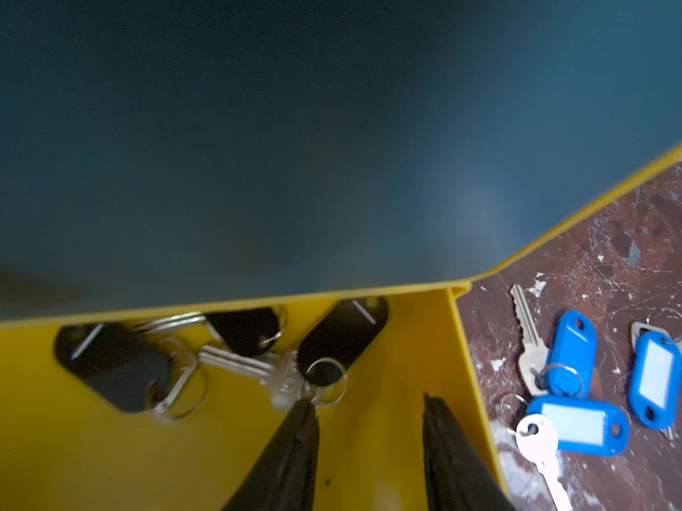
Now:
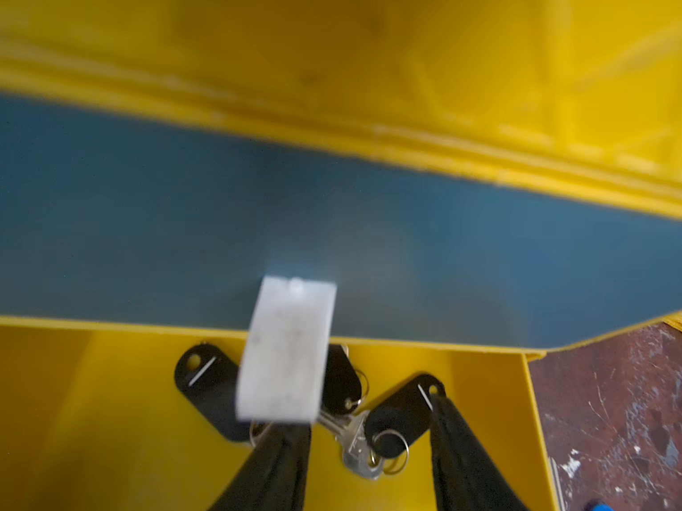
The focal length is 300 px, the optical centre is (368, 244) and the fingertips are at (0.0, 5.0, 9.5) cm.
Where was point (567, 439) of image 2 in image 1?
[531, 266]
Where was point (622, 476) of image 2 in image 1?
[587, 284]
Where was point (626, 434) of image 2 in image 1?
[589, 248]
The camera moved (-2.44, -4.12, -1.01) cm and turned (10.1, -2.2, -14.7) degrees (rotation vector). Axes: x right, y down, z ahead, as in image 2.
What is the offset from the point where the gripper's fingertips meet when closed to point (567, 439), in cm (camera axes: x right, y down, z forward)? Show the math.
In image 1: (531, 266)
Lens distortion: small, but non-square pixels can throw off triangulation
Estimated depth ≈ 17.7 cm
Right of the camera ≈ 11.7 cm
Down from the camera ≈ 10.8 cm
From the fingertips = (right, down, depth) - fingertips = (11.7, 10.8, 17.7) - (0.0, 5.0, 9.5) = (11.7, 5.8, 8.2) cm
Between the fingers? no
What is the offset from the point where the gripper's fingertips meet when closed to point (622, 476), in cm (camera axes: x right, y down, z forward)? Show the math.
In image 1: (587, 284)
Lens distortion: small, but non-square pixels can throw off triangulation
Estimated depth ≈ 17.5 cm
Right of the camera ≈ 14.8 cm
Down from the camera ≈ 12.7 cm
From the fingertips = (right, down, depth) - fingertips = (14.8, 12.7, 17.5) - (0.0, 5.0, 9.5) = (14.8, 7.7, 8.0) cm
Between the fingers? no
